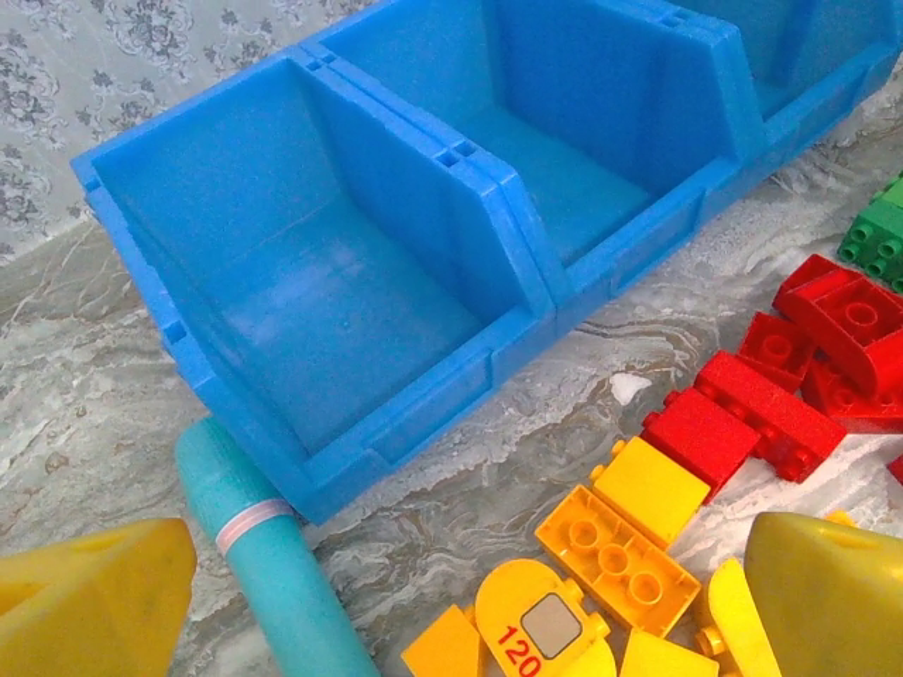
If a scanner moves across this frame left to right, which of the yellow bricks near column 615, row 552 or the teal cylinder near column 263, row 567 gets scanned earlier?
Answer:
the teal cylinder
Scanning the photo from its right edge to its left, does the centre come before or after the yellow bricks near column 615, row 552?
Answer:
after
